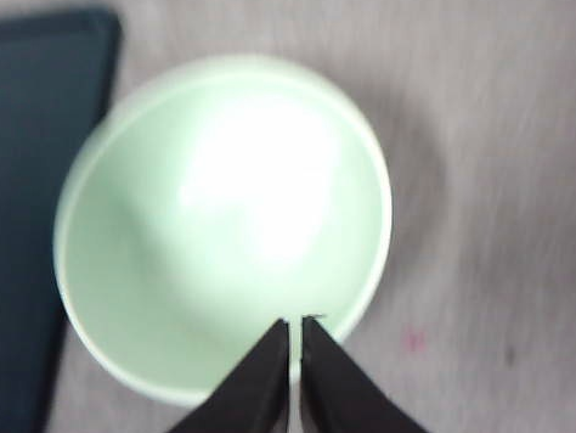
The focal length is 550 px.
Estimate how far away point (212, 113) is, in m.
0.263
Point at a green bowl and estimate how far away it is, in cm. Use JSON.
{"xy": [225, 204], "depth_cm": 27.7}
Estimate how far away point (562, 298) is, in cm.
22.3
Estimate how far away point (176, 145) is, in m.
0.269
